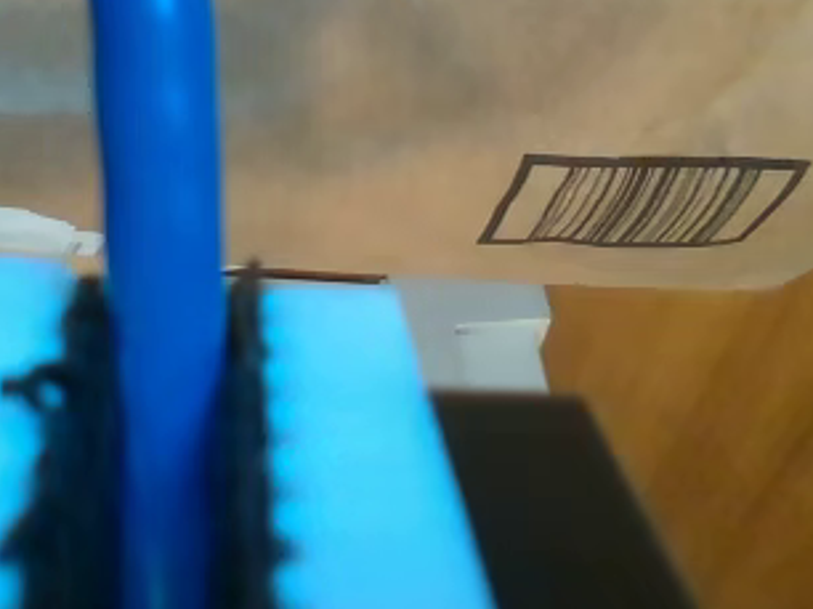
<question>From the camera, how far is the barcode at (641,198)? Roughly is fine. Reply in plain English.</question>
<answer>The depth is 39cm.</answer>
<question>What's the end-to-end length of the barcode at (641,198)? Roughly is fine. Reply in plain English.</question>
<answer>7cm end to end.</answer>
